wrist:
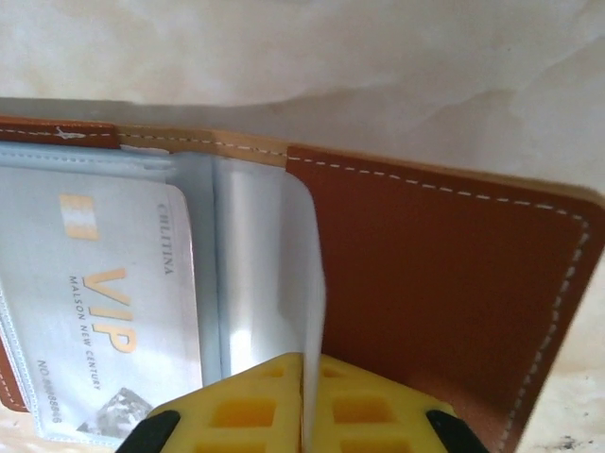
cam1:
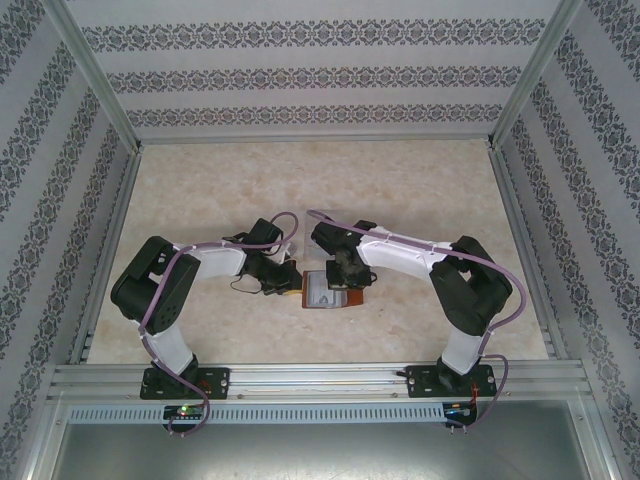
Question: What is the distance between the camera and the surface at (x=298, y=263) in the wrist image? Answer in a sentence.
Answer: The surface at (x=298, y=263) in the wrist image has a depth from the camera of 3.7 inches.

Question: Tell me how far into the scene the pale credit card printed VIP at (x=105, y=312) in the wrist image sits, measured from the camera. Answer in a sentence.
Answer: The z-distance from the camera to the pale credit card printed VIP at (x=105, y=312) in the wrist image is 3.8 inches.

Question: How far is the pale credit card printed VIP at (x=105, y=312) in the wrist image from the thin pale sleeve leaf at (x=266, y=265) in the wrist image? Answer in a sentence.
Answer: The distance of the pale credit card printed VIP at (x=105, y=312) in the wrist image from the thin pale sleeve leaf at (x=266, y=265) in the wrist image is about 1.7 inches.

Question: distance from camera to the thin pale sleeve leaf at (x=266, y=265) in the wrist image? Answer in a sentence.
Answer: The thin pale sleeve leaf at (x=266, y=265) in the wrist image sits 3.8 inches from the camera.

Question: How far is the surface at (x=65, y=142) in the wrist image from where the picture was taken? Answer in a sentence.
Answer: The z-distance from the camera to the surface at (x=65, y=142) in the wrist image is 3.5 inches.

